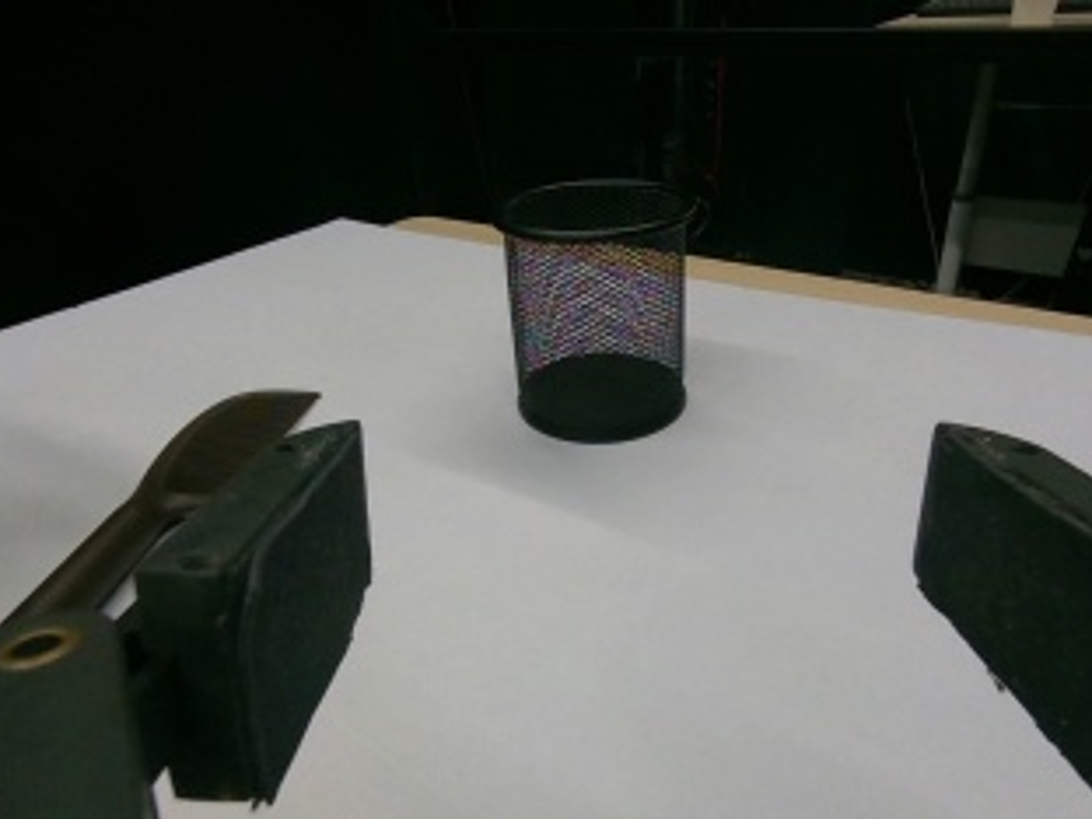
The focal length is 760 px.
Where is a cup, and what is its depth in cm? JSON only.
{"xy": [596, 232], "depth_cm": 29.8}
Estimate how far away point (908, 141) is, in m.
1.681
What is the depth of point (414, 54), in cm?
143.0
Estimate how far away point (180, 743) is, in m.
0.064
